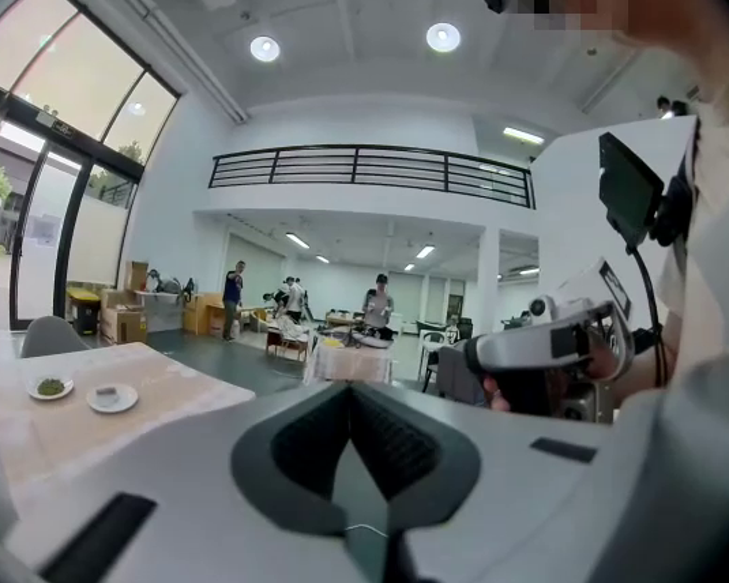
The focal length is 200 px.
In this photo, does the spot at (485, 199) lie less than 5 feet from the point the shot was taken from? Return a boolean. false
In this photo, does the spot at (269, 338) lie less than 23 feet from the point the shot was taken from? Return a boolean. true
In this photo, does the spot at (427, 282) lie less than 30 feet from the point the shot was taken from? Return a boolean. true
